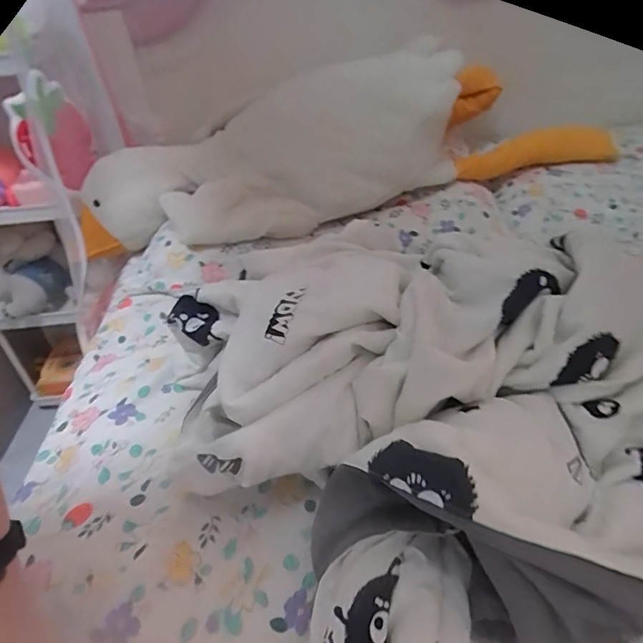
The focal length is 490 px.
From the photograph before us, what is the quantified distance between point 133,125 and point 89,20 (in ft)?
0.690

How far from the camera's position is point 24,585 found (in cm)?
47.5

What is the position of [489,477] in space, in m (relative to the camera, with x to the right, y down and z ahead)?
(0.125, 0.116, 0.362)

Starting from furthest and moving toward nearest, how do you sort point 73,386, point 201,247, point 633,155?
1. point 633,155
2. point 201,247
3. point 73,386

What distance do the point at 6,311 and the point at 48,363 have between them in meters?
0.313

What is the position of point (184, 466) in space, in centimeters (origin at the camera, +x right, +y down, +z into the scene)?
(-13.8, 14.6, 49.0)

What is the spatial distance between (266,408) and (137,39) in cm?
81.8

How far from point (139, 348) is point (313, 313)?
393mm

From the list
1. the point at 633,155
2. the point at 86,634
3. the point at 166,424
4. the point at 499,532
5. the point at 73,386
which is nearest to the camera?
the point at 499,532

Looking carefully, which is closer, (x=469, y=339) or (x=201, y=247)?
(x=469, y=339)

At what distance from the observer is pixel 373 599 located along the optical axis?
15.36 inches

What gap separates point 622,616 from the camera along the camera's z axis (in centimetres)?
37.1

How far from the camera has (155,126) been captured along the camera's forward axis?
1047mm

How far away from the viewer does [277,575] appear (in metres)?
0.470

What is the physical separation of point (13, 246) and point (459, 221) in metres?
1.032

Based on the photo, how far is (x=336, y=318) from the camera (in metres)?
0.462

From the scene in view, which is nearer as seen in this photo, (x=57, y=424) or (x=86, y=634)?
(x=86, y=634)

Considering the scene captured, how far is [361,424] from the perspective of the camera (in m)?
0.455

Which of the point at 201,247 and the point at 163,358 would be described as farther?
the point at 201,247

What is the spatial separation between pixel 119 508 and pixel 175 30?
83.7 centimetres

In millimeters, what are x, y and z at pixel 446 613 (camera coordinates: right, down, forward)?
(100, 232, 388)

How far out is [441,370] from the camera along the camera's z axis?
43.8cm

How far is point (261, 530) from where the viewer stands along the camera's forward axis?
1.659 feet
